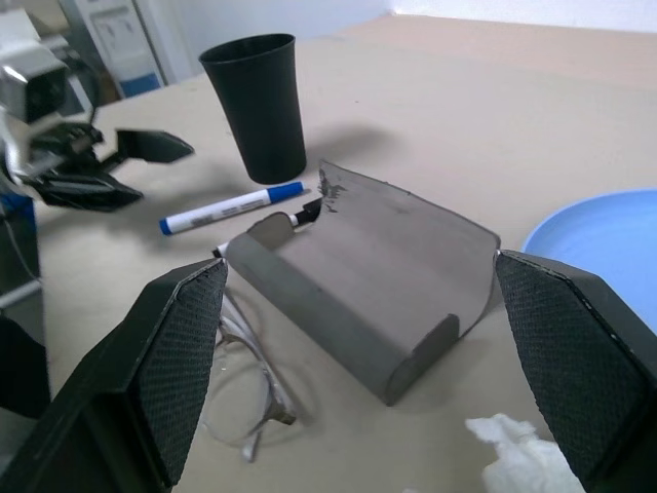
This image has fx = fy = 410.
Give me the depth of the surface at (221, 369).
approx. 22.6 cm

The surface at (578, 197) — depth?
approx. 28.5 cm

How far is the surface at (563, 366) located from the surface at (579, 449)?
approx. 1.4 cm

